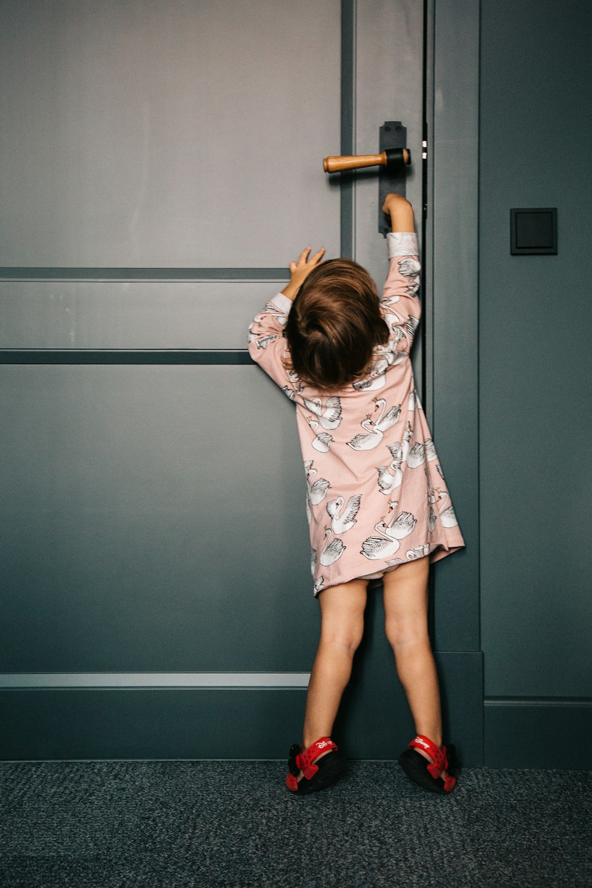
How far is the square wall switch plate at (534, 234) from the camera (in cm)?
122.7
